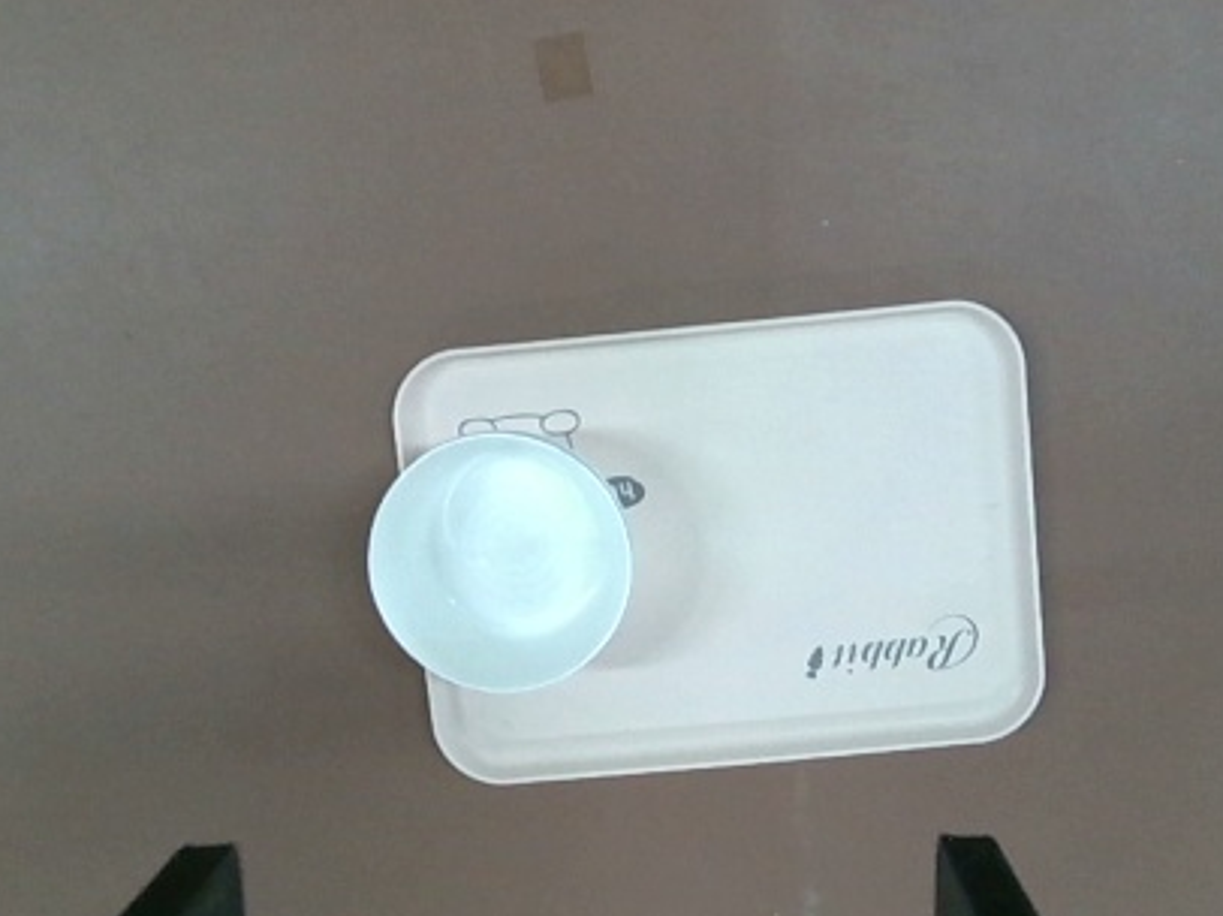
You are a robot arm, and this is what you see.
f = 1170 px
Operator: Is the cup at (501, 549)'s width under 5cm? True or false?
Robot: False
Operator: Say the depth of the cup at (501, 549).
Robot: ~56.5cm
